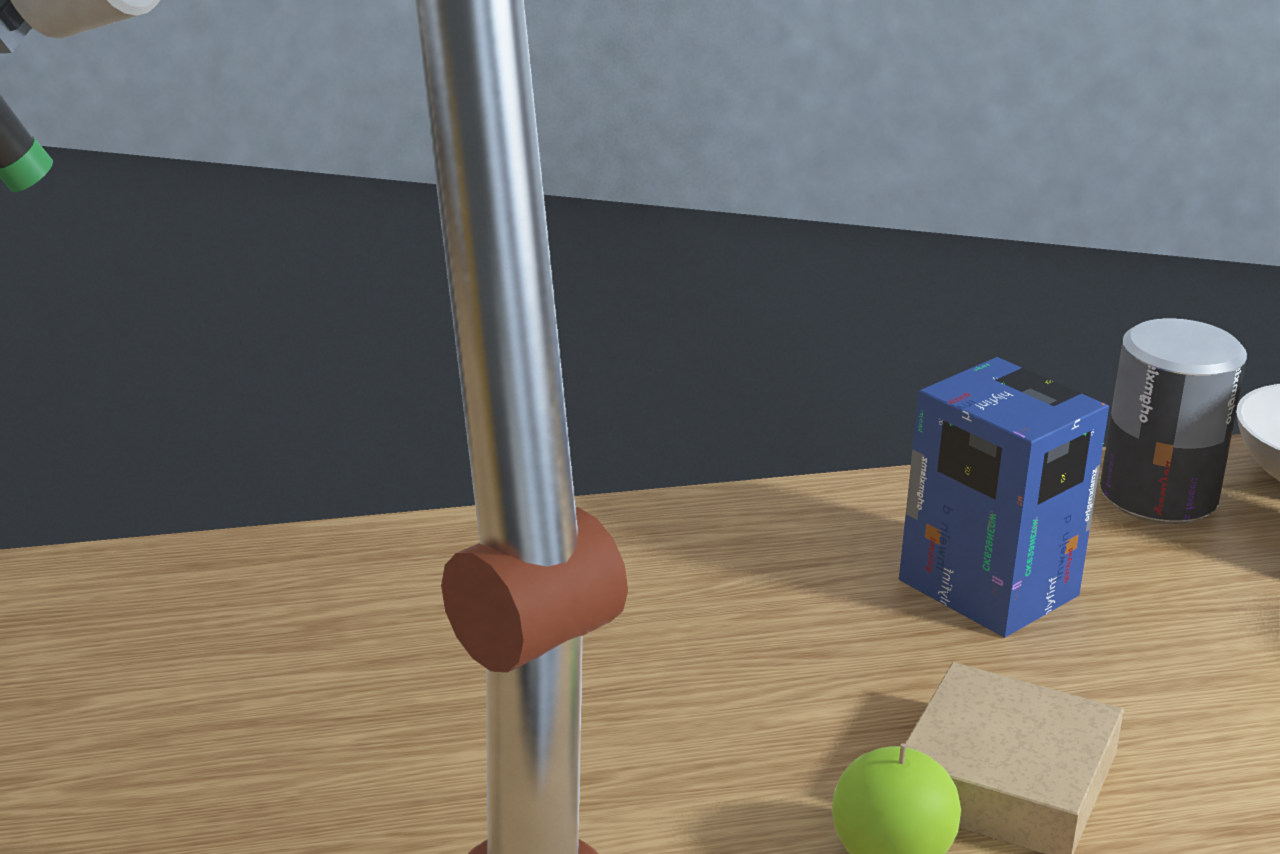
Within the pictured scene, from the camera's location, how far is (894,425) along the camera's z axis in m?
3.171

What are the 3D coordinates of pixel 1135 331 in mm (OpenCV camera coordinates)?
(305, -59, 1234)

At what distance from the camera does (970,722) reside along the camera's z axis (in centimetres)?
100.7

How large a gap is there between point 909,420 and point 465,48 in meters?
2.519

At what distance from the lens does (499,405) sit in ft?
2.529

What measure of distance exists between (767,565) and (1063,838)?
0.289m

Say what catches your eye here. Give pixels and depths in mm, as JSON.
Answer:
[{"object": "box", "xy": [1001, 494], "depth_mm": 1096}]

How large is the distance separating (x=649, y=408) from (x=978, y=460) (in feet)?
6.902

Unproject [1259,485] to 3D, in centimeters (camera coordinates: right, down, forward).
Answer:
(39.9, 3.8, 129.4)

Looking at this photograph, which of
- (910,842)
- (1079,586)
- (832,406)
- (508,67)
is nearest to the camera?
(508,67)

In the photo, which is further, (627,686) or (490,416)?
(627,686)

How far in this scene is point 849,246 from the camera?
381.5 centimetres

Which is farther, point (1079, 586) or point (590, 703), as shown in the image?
point (1079, 586)

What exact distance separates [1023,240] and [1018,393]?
9.238 feet

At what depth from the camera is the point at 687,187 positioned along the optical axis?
3942 millimetres

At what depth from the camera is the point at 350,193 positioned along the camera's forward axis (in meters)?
3.979

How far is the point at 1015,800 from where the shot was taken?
37.69 inches

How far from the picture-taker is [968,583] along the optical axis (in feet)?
3.726
